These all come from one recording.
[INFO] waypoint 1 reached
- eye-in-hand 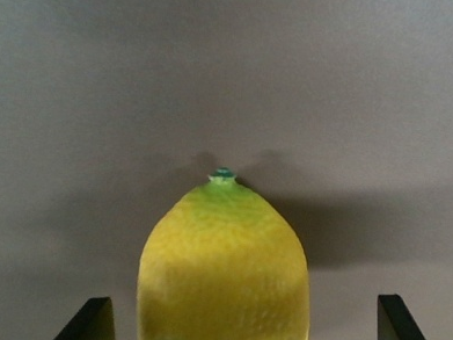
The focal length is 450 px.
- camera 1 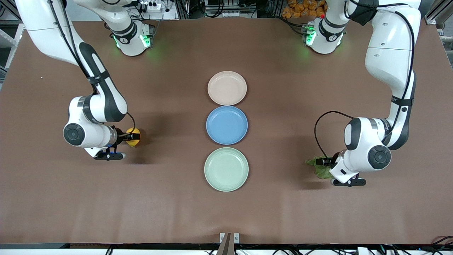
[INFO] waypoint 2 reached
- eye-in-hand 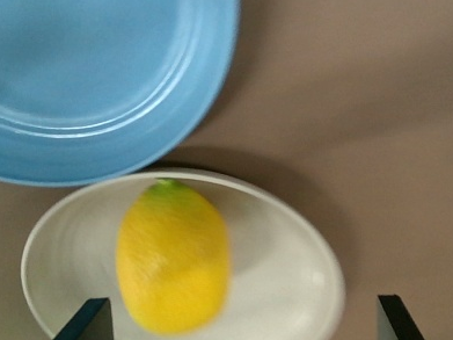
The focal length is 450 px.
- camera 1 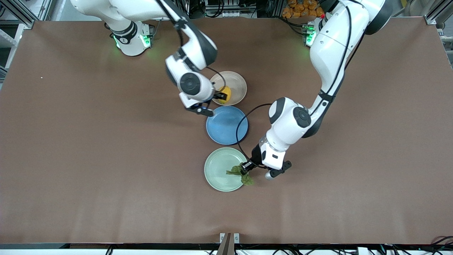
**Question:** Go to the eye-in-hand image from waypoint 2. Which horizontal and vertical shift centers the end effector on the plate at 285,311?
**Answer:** Needs 1.8 centimetres right and 7.5 centimetres down to point at the plate at 285,311.

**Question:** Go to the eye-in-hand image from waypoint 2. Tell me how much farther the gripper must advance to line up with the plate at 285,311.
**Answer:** About 13.6 centimetres, forward only.

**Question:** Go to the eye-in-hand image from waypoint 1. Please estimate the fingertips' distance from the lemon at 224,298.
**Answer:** 3.6 centimetres, roughly.

